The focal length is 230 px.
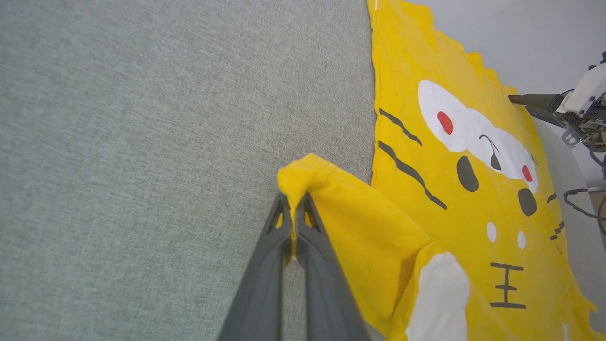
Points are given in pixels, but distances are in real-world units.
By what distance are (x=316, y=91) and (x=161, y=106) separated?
0.103m

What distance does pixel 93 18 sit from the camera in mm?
127

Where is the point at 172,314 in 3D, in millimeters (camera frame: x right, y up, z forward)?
(-66, -76, 117)

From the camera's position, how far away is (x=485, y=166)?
0.806 feet

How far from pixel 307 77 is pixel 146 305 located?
170mm

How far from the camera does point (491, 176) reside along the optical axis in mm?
246

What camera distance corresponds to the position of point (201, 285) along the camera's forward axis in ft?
0.403

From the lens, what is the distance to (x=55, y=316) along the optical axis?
0.099 meters

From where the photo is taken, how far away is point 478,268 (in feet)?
0.660

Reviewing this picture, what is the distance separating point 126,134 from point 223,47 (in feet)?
0.267

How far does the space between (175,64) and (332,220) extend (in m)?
0.129

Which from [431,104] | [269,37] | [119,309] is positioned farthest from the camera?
[431,104]

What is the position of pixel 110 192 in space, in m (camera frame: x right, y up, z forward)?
(-0.095, -0.013, 0.113)

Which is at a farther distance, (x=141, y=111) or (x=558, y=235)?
(x=558, y=235)

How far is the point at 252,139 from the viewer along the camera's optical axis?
14.5 centimetres

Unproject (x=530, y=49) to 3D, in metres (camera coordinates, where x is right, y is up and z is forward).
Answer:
(0.477, 0.244, 0.464)

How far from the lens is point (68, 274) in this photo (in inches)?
4.04

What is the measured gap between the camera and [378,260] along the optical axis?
127mm

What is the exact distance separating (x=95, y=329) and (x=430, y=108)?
29.0 cm

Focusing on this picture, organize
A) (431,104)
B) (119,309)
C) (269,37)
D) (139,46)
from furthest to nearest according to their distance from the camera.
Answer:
(431,104) > (269,37) > (139,46) > (119,309)

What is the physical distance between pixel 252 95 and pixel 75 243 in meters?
0.120

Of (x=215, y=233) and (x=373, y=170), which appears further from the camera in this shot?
(x=373, y=170)

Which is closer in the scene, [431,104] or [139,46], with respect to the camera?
[139,46]
